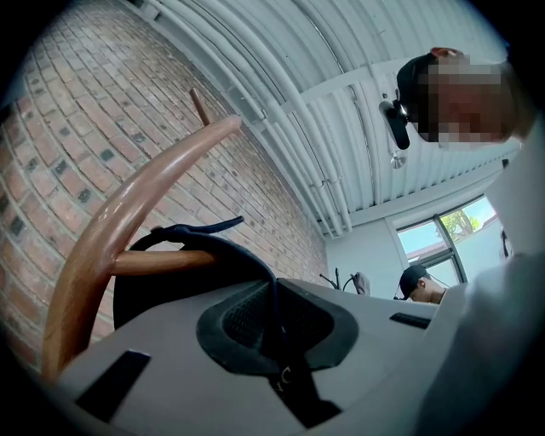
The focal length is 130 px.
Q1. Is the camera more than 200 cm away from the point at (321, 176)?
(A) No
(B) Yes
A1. A

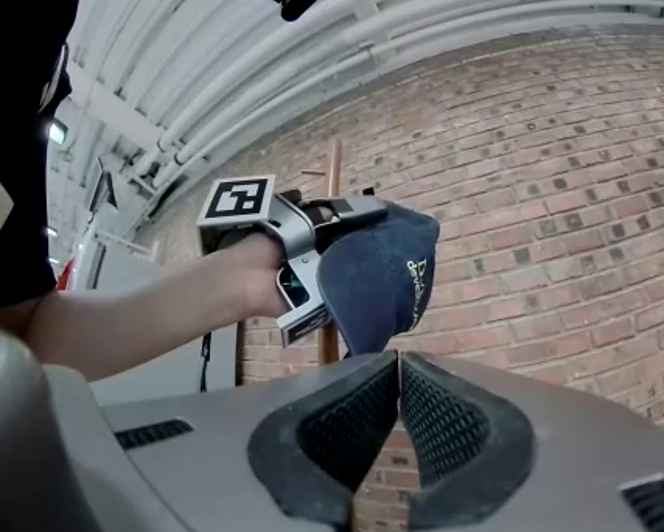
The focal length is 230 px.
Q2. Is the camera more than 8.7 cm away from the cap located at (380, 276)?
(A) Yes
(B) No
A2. A

